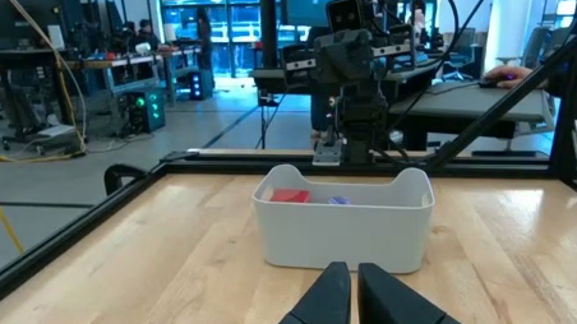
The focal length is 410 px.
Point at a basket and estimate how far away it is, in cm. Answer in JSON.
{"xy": [369, 231], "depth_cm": 43.2}
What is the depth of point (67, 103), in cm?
357.1
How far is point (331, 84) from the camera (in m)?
0.570
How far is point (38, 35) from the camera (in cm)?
345.4
